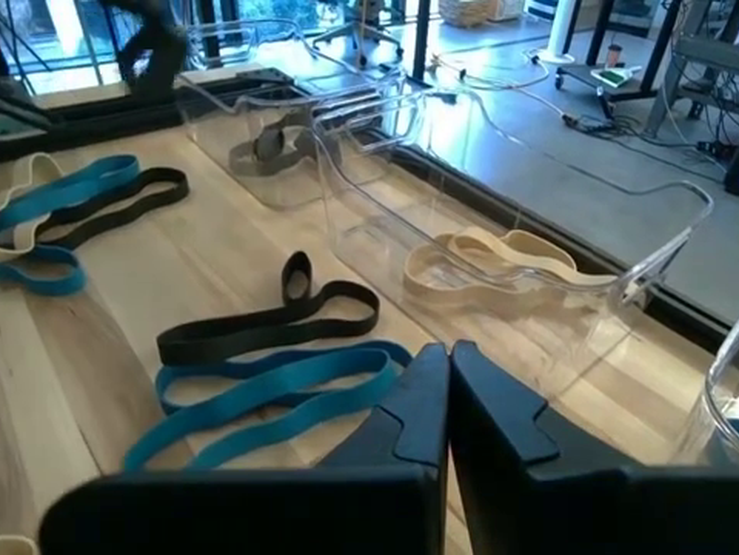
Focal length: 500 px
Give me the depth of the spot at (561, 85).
About 340 centimetres.
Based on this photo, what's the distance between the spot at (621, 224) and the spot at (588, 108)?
About 135 centimetres.
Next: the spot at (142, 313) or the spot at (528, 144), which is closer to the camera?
The spot at (142, 313).
